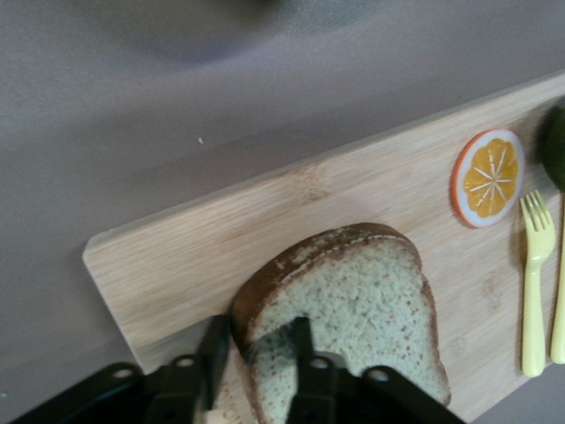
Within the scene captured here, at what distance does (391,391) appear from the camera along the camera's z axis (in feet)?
0.33

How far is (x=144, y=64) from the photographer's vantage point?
5.34 inches

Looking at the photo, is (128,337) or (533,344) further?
(533,344)

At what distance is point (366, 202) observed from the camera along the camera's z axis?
0.18 metres

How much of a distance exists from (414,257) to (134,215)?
13.6 cm

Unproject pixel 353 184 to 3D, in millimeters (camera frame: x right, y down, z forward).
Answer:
(34, -15, 171)

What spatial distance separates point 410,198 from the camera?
186 mm

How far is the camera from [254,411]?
0.16 meters

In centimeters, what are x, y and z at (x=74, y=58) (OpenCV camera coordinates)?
(-7.9, -5.8, 12.7)

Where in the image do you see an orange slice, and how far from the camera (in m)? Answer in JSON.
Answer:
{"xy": [488, 177], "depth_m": 0.197}

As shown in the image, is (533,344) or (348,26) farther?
(533,344)

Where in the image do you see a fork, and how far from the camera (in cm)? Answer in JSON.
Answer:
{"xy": [534, 283], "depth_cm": 24.1}

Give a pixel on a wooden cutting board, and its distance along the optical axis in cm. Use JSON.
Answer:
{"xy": [265, 221], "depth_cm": 15.8}

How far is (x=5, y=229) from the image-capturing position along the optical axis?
0.430 feet

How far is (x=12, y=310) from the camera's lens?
0.453 feet

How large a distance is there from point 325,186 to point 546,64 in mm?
179

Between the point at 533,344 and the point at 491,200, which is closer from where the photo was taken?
the point at 491,200

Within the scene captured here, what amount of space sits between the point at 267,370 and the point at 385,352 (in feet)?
0.23

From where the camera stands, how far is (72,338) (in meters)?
0.15

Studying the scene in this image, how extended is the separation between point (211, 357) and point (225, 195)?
0.07 m
